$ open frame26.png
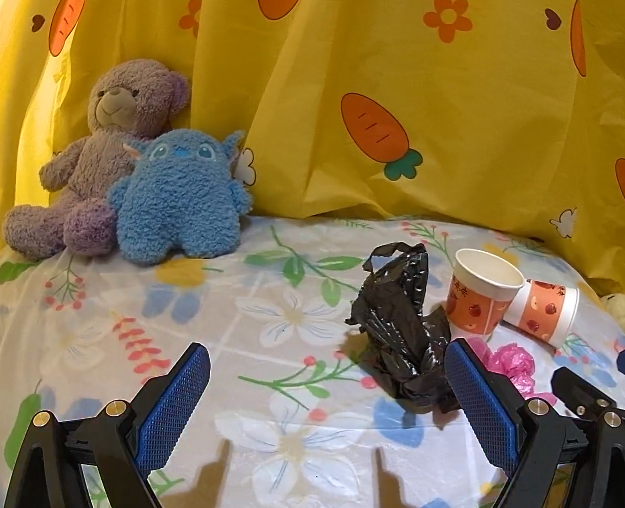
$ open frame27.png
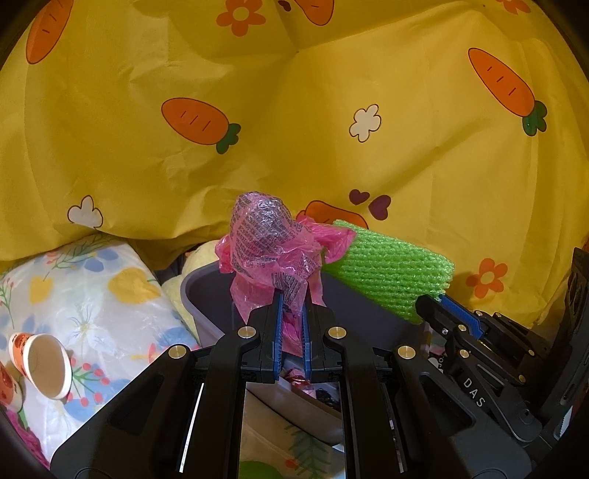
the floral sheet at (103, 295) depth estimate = 20 cm.
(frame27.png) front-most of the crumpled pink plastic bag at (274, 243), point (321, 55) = The crumpled pink plastic bag at (274, 243).
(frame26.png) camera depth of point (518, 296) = 27 cm.
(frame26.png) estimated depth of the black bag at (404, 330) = 20 cm.
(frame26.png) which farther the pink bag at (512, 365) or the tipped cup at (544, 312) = The tipped cup.
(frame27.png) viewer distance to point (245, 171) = 46 cm.
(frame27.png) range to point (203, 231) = 44 cm.
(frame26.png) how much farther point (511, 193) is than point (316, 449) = 22 cm.
